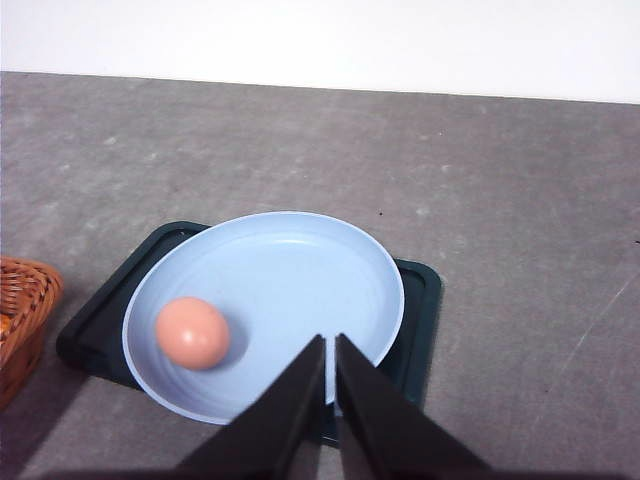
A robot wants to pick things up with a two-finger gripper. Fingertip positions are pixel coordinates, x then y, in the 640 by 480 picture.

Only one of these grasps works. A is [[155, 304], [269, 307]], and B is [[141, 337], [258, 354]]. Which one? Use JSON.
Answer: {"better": "B", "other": "slips"}

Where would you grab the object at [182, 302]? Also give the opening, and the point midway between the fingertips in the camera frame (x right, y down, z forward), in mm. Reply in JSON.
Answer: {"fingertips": [[143, 343], [257, 342]], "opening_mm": 81, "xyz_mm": [-90, 73, 316]}

